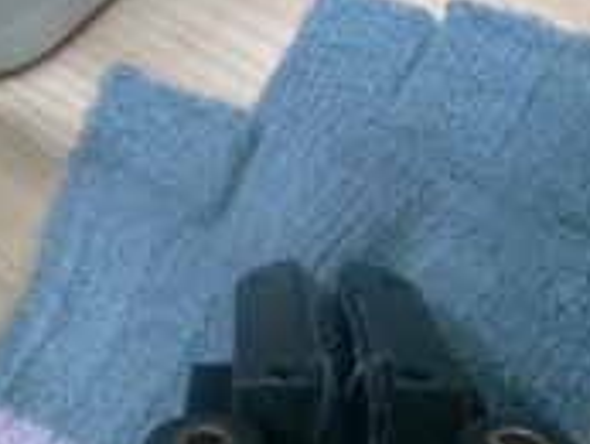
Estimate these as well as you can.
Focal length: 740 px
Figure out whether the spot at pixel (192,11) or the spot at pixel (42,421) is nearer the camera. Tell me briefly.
Closer: the spot at pixel (42,421)
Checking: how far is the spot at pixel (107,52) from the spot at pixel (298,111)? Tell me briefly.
0.098 m
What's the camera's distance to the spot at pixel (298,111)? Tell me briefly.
Looks like 0.118 m.
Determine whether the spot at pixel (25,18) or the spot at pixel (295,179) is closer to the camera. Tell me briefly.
The spot at pixel (295,179).
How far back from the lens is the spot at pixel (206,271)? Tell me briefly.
Estimated at 0.105 m.
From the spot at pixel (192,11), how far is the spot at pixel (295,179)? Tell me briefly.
I'd say 0.107 m.
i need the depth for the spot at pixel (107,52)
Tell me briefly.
That's 0.198 m.
